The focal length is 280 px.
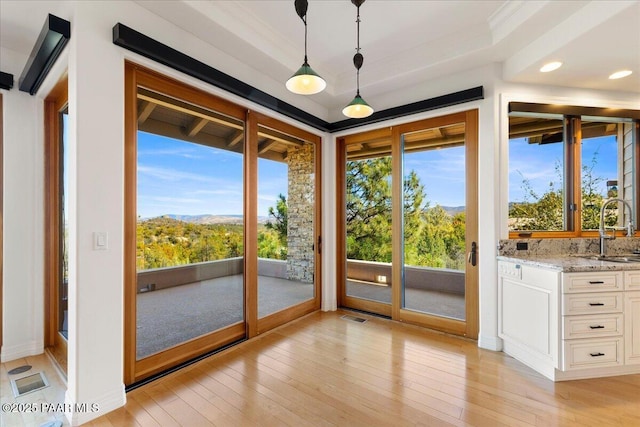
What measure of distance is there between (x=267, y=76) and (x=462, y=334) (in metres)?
3.86

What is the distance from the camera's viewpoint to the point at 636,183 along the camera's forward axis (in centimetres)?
336

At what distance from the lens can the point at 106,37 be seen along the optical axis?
2094 millimetres

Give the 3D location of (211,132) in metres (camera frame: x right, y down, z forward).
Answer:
(-1.14, -0.85, 2.98)

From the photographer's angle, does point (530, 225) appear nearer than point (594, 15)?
No

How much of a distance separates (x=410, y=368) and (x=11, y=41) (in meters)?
4.91

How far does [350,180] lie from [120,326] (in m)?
3.35

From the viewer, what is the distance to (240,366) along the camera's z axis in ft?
8.82

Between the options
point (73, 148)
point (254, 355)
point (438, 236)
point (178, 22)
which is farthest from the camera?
point (438, 236)

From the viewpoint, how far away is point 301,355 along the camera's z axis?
9.57 feet

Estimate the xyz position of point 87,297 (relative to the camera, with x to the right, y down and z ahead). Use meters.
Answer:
(-1.63, 0.59, 1.98)

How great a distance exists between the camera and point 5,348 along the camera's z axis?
2.80 meters

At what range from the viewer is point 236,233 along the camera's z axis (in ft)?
10.5

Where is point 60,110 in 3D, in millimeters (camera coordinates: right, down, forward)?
(-2680, -1064, 2920)

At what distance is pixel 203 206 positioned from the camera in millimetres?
2904

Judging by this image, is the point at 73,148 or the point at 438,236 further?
the point at 438,236

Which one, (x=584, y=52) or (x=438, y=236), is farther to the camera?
(x=438, y=236)

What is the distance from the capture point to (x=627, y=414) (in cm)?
202

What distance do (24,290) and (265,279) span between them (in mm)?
2428

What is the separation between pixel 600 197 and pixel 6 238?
21.3ft

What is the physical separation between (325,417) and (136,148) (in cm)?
257

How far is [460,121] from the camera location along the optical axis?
337 cm

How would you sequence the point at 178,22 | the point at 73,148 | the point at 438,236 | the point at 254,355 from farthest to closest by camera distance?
the point at 438,236
the point at 254,355
the point at 178,22
the point at 73,148
